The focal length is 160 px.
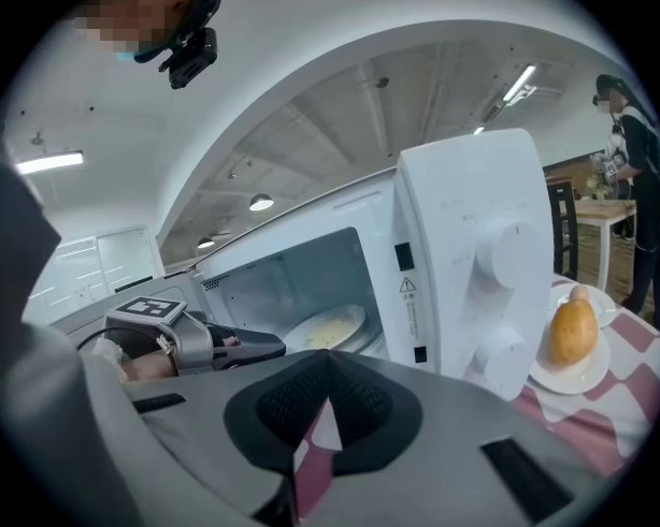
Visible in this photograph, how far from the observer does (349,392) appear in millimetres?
75

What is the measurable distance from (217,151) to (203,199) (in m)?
2.592

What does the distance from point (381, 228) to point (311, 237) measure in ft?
0.213

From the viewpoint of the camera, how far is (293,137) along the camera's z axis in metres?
2.650

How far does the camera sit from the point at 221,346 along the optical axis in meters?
0.120

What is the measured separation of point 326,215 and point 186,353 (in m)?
0.166

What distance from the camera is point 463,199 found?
0.074m

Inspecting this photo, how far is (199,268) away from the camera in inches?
9.46

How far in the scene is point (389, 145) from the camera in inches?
138.44

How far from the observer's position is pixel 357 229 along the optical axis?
0.445ft

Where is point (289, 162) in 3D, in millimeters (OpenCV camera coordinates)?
(-940, -2388, 3397)

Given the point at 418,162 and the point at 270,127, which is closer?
the point at 418,162

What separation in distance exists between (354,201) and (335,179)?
16.240 ft

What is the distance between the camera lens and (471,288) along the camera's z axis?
3.28 inches

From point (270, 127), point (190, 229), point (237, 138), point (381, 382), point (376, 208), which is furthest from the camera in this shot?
point (190, 229)

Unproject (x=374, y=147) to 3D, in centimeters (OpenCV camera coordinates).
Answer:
(116.0, -300.7, 360.2)

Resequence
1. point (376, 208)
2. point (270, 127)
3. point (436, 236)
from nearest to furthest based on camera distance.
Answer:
point (436, 236)
point (376, 208)
point (270, 127)

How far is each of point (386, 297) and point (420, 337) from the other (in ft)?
0.181

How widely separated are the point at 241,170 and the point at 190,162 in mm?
1937

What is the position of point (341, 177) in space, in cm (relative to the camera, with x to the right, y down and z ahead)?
(33.4, -250.9, 439.1)

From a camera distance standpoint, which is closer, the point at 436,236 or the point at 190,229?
the point at 436,236

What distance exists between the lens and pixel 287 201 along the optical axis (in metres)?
4.818

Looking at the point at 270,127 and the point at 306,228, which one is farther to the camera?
the point at 270,127
